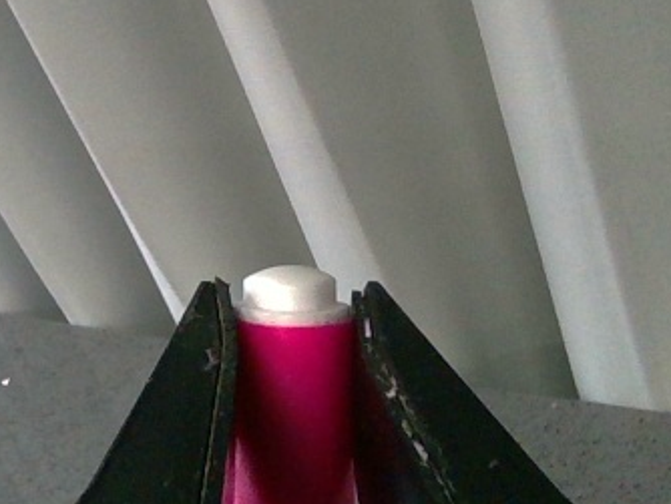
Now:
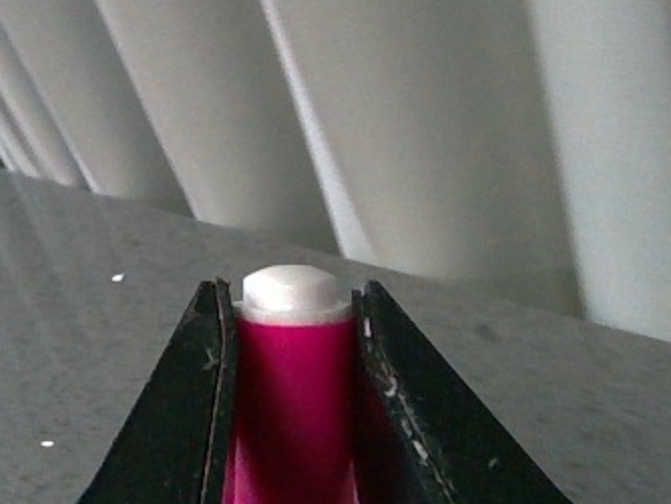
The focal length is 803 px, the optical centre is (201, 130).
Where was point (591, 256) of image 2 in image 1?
hidden
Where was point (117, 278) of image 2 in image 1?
[5, 381]
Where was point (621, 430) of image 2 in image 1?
hidden
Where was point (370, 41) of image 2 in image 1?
[171, 175]
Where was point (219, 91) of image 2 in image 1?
[72, 217]
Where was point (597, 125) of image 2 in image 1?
[318, 227]
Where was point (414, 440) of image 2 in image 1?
on the gripper
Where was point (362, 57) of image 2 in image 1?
[167, 187]
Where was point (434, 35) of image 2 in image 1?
[217, 166]
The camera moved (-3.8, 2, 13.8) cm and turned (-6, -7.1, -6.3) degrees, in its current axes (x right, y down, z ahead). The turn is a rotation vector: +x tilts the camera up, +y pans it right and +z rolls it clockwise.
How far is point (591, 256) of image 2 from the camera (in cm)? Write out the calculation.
Same point in image 1: hidden, so can't triangulate
Estimated depth: about 37.3 cm
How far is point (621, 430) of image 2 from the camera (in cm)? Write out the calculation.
Same point in image 1: hidden, so can't triangulate
Estimated depth: about 32.8 cm
